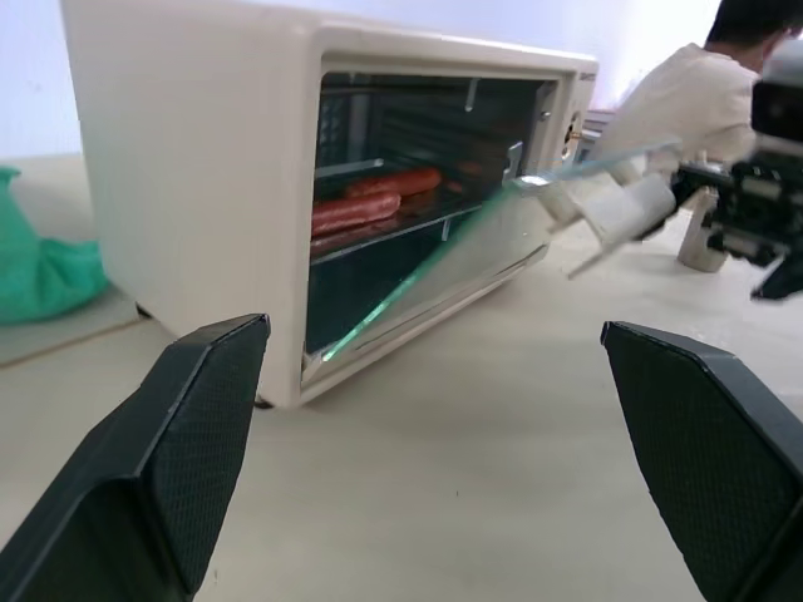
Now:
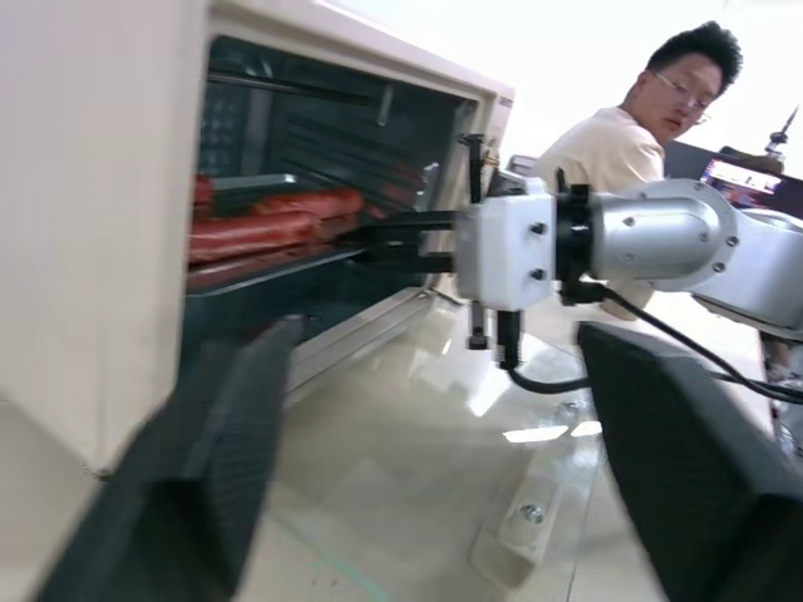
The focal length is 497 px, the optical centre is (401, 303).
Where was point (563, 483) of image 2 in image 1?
hidden
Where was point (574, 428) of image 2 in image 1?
hidden
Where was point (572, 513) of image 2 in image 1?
hidden
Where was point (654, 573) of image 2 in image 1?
on the gripper
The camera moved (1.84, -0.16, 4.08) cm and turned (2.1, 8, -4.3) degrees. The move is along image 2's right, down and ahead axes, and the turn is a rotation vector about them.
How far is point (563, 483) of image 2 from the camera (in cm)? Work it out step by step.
In image 1: hidden, so can't triangulate
Estimated depth ≈ 30.5 cm
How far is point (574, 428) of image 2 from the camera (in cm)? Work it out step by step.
In image 1: hidden, so can't triangulate
Estimated depth ≈ 35.6 cm
